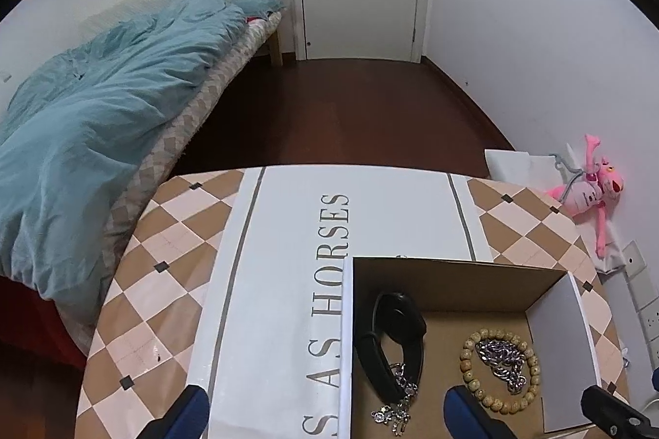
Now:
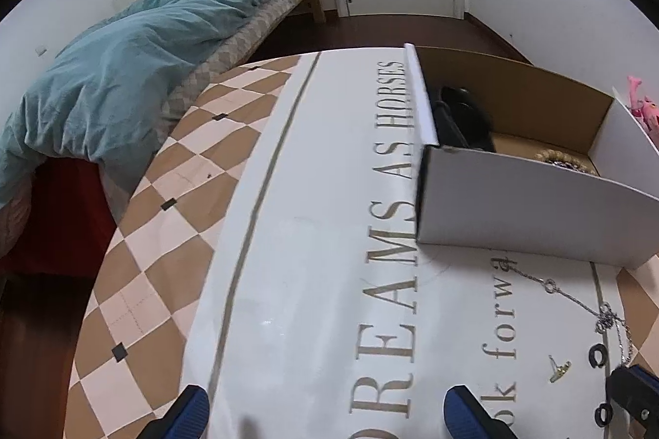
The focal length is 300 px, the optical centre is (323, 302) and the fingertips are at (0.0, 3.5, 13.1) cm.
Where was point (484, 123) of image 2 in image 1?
[417, 329]
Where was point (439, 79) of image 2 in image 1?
[377, 285]
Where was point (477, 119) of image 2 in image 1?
[410, 325]
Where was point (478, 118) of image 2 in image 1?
[411, 325]
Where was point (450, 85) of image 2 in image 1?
[388, 290]
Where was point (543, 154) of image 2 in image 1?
[475, 338]
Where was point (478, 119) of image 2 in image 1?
[412, 325]
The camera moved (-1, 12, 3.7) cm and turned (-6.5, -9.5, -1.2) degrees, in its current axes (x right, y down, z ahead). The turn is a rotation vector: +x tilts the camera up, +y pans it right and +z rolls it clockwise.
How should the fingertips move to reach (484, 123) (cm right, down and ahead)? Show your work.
Match in image 1: (417, 329)
Lens distortion: too large to triangulate
Depth: about 15.5 cm
Right of the camera: about 10.9 cm
Down from the camera: about -12.1 cm
From the fingertips = (right, down, depth) - fingertips = (10.9, -12.1, 15.5) - (0.0, 3.5, 13.1) = (10.9, -15.6, 2.4) cm
Between the fingers? no
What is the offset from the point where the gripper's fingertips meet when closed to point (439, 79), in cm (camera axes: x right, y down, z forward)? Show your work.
Match in image 1: (377, 285)
Lens distortion: too large to triangulate
Depth: about 15.3 cm
Right of the camera: about 8.0 cm
Down from the camera: about -15.3 cm
From the fingertips = (right, down, depth) - fingertips = (8.0, -15.3, 15.3) - (0.0, 3.5, 13.1) = (8.0, -18.8, 2.2) cm
Between the fingers? no
